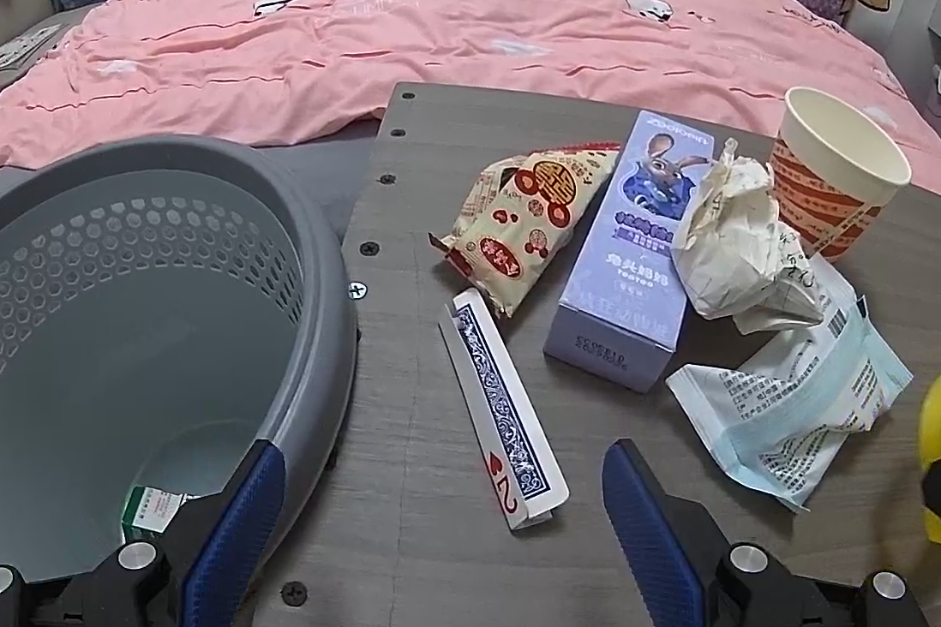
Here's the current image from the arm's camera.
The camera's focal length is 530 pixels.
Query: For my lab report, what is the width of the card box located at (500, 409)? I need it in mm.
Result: The card box located at (500, 409): about 21 mm.
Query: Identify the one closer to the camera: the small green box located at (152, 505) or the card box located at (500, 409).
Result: The card box, by the look of it.
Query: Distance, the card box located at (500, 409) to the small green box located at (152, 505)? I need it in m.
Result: ~0.320 m
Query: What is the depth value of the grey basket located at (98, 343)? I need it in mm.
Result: Estimated at 309 mm.
